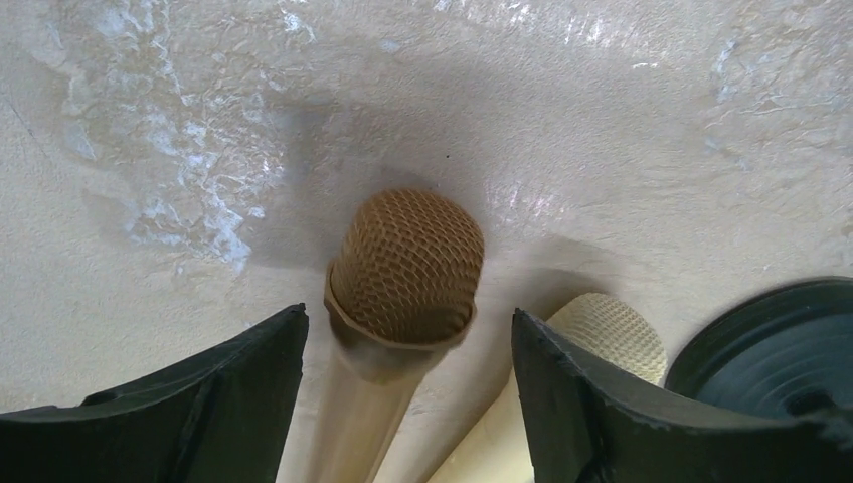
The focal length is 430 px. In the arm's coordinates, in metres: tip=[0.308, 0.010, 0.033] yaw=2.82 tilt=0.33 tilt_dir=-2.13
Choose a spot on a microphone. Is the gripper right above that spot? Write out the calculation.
Microphone: pixel (406, 264)
Where the gripper would land: (409, 316)
Error right in the picture ≈ -0.001 m
Error up in the picture ≈ 0.026 m
Picture right, in the arm's axes = (cos(yaw), sin(yaw)) = (cos(2.82), sin(2.82)) = (-0.949, 0.316)
Picture up, in the arm's axes = (-sin(yaw), cos(yaw)) = (-0.316, -0.949)
Move = error right × picture right + error up × picture up = -0.001 × (-0.949, 0.316) + 0.026 × (-0.316, -0.949) = (-0.007, -0.025) m
Target = tip + move = (0.308, 0.010) + (-0.007, -0.025) = (0.301, -0.015) m
Distance to move = √((-0.007)² + (-0.025)²) = 0.026 m
Lined up (within 0.02 m)? 0.026 ≥ 0.02, so no
